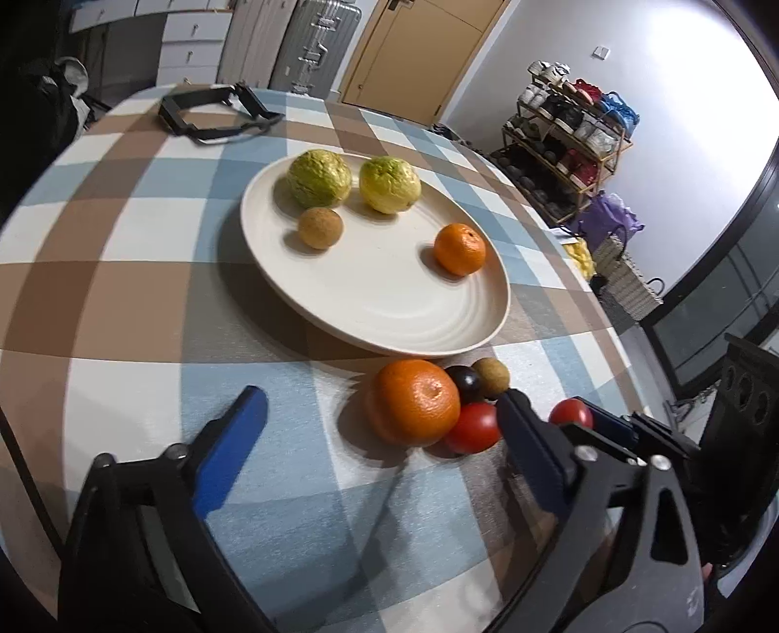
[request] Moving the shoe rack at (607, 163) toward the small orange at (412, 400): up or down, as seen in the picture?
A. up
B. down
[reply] B. down
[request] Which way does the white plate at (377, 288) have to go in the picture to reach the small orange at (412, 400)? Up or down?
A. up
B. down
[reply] B. down
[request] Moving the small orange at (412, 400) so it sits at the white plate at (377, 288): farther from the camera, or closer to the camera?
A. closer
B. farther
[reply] B. farther
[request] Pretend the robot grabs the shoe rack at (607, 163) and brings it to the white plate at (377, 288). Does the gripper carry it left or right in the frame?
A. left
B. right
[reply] A. left
